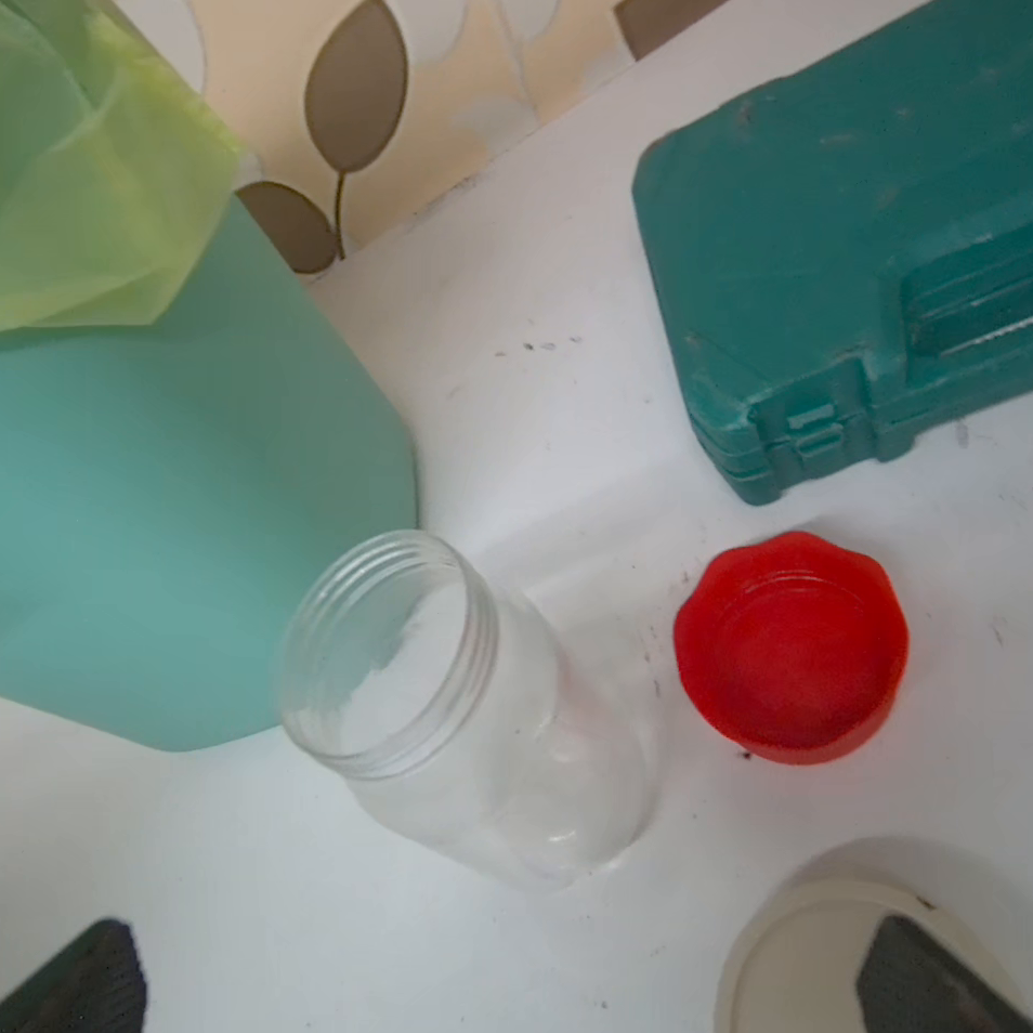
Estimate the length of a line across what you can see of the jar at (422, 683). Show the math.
Physical size: about 13.4 cm
Endpoints: (317, 581), (606, 861)
Size in pixels = sqrt((606 - 317)^2 + (861 - 581)^2) = 402 px
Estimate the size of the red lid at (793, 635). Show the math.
Physical size: about 7.2 cm
Endpoints: (748, 749), (830, 544)
Size in pixels = sqrt((830 - 748)^2 + (749 - 544)^2) = 221 px
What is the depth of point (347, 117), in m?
0.557
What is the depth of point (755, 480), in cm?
28.2
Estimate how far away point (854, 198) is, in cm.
28.9
